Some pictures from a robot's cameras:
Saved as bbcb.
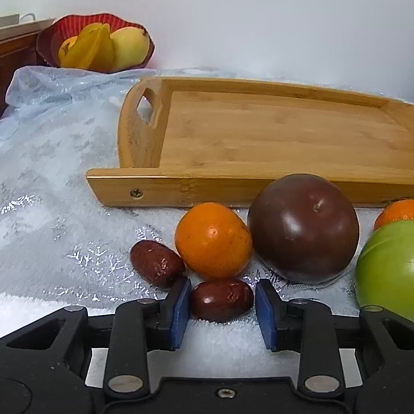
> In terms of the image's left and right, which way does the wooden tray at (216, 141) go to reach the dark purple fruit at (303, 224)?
Right
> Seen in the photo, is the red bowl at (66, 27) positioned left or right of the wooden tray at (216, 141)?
Left
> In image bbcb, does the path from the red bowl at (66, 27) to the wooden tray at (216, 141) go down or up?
Down
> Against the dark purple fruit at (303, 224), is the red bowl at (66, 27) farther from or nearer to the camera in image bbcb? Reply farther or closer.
Farther
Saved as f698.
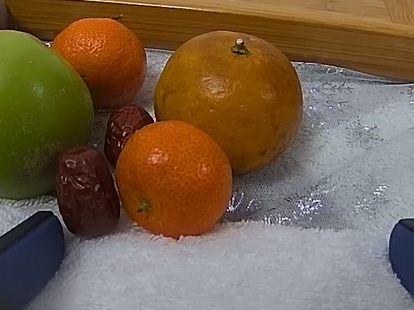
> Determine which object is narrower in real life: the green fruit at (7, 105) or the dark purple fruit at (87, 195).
The dark purple fruit
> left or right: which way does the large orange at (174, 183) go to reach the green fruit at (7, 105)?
Left
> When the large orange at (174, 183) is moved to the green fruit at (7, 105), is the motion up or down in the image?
Up
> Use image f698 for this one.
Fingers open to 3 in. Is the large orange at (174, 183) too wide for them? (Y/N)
N
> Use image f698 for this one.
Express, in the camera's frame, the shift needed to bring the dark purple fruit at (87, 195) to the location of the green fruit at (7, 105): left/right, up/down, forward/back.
1.0 in to the left, 1.0 in up, 0.0 in back
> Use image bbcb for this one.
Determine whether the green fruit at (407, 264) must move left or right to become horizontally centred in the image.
Left
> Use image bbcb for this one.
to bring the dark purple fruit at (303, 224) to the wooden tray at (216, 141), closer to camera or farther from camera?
Farther
